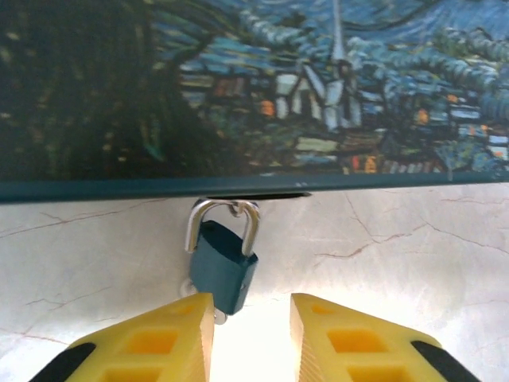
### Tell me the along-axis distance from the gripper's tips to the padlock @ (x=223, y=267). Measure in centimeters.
1.1 cm

